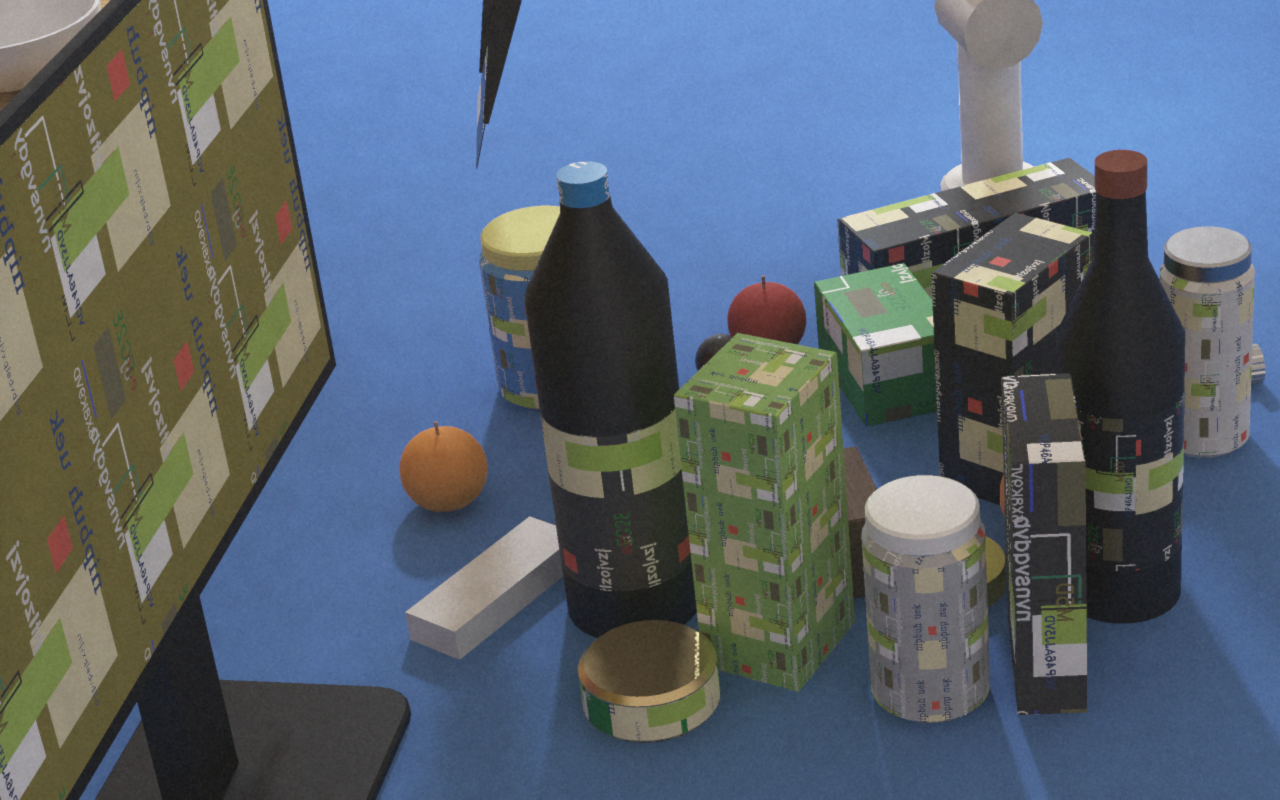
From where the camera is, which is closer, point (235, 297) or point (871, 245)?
point (235, 297)

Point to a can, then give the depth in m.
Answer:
(649, 681), 1.454 m

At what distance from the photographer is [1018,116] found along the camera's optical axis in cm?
194.9

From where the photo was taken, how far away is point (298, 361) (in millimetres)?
1525

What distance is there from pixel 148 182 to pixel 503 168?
0.902 m

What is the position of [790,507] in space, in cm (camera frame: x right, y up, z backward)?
(8.9, -6.3, -142.6)

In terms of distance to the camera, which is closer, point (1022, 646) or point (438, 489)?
point (1022, 646)

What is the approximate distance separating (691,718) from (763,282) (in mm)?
464

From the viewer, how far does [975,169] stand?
6.453 feet

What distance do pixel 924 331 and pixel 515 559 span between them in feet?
1.137

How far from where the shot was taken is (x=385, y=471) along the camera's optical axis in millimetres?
1758

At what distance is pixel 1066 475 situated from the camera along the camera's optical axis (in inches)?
53.46

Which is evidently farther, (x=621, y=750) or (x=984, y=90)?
(x=984, y=90)

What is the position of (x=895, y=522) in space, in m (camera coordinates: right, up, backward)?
(0.147, -0.070, -1.392)

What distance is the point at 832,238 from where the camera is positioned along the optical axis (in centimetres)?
200.4

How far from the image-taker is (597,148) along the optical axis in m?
2.203

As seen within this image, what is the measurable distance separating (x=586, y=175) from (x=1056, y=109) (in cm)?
86.4

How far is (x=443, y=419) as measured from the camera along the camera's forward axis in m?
1.813
